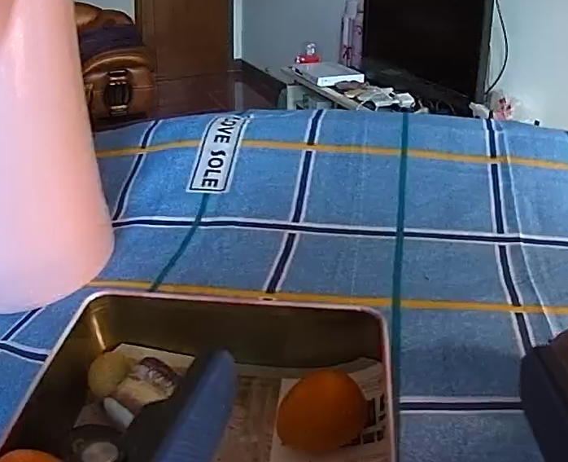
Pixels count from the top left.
Need to know the nearer one: the spot at pixel (x=107, y=115) or the spot at pixel (x=247, y=384). Reply in plain English.
The spot at pixel (x=107, y=115) and the spot at pixel (x=247, y=384) differ in depth, and the closer of them is the spot at pixel (x=247, y=384).
Along the viewing direction, how far away is the spot at pixel (x=198, y=432)? No need to be exact. Reply in plain English.
In this image, the depth of the spot at pixel (x=198, y=432) is roughly 94 mm.
is the camera less than 140 mm away from the spot at pixel (x=351, y=384)
No
Compared with the spot at pixel (x=320, y=201), is the spot at pixel (x=414, y=89) closer to the camera?
No
Tell me the distance from the camera to the spot at pixel (x=200, y=43). No need to be exact. Reply in plain English.
The camera is separated from the spot at pixel (x=200, y=43) by 4179 mm.
